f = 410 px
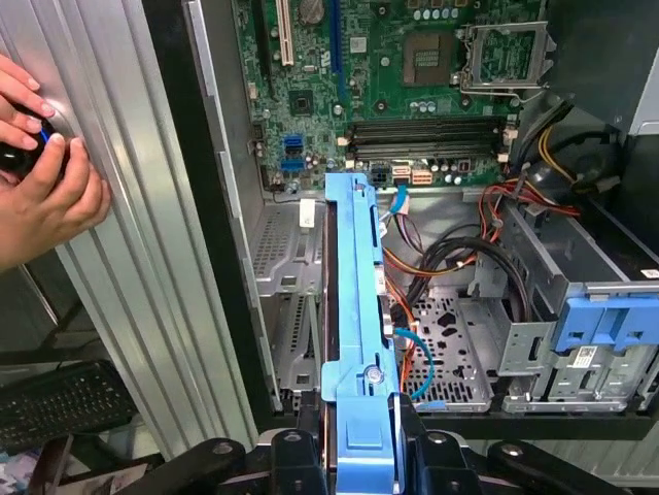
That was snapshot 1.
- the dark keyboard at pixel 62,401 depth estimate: 0.804 m.
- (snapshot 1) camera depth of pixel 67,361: 0.772 m.
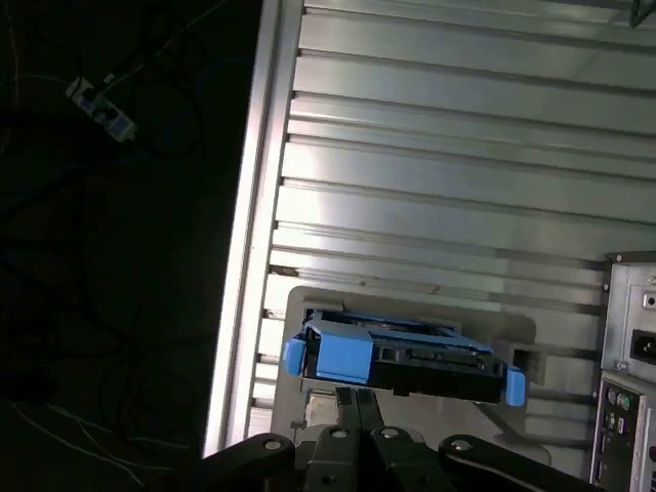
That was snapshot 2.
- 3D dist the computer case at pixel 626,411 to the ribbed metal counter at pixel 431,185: 0.236 m.
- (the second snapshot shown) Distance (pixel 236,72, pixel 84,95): 0.460 m.
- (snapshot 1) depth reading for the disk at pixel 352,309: 0.147 m.
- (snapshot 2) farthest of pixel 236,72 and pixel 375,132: Pixel 236,72.
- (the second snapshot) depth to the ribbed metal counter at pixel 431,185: 0.363 m.
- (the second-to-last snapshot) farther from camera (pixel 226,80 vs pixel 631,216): Pixel 631,216.
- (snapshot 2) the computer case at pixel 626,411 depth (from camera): 0.310 m.
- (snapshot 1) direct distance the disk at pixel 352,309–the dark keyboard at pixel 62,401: 0.892 m.
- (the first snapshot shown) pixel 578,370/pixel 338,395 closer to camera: Pixel 338,395.
